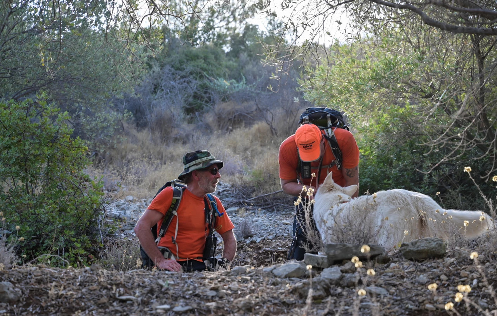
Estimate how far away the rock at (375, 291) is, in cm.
312.3
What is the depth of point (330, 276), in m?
3.373
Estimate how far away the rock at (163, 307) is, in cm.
295.1
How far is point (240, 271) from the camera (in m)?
3.717
